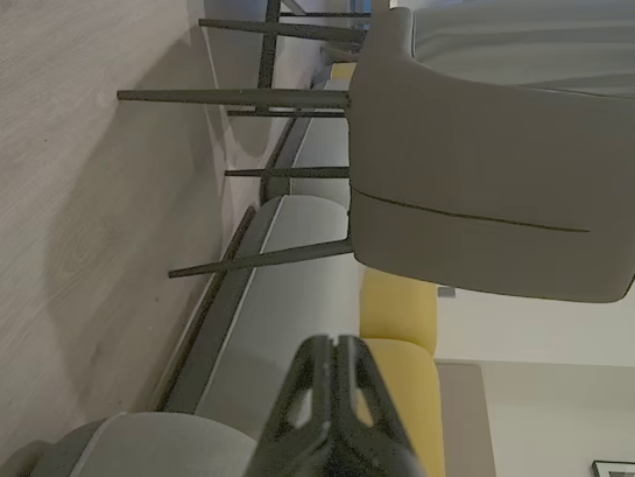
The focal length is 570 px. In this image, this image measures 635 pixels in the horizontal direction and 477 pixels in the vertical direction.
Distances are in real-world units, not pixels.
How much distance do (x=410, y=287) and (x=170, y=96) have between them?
63.95 inches

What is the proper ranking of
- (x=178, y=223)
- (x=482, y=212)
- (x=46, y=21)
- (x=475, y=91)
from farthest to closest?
1. (x=178, y=223)
2. (x=482, y=212)
3. (x=475, y=91)
4. (x=46, y=21)

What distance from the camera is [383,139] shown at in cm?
103.5

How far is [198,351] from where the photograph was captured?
48.33 inches

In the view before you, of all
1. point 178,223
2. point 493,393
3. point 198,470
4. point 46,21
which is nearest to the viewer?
point 198,470

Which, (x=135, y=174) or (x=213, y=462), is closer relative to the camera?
(x=213, y=462)

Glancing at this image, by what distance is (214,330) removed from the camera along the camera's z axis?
1.286 m

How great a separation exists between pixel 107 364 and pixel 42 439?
195mm

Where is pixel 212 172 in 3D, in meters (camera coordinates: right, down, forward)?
(-0.272, -0.173, 1.514)

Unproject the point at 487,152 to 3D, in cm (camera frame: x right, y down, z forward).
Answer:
(28.8, -14.7, 96.2)

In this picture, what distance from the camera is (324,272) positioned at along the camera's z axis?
59.65 inches

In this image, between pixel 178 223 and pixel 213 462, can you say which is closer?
pixel 213 462

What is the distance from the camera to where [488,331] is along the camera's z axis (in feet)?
9.377

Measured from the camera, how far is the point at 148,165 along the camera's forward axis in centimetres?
113.9

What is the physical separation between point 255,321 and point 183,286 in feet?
0.604

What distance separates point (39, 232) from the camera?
2.636 ft

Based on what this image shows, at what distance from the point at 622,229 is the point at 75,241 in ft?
2.914

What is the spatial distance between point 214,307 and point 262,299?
11.6cm

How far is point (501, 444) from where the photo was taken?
264.1 cm

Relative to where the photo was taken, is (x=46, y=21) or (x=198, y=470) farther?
(x=46, y=21)

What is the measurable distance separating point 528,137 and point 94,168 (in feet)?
2.328

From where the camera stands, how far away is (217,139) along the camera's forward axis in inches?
60.83

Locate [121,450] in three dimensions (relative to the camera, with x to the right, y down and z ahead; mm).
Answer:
(-240, 260, 691)
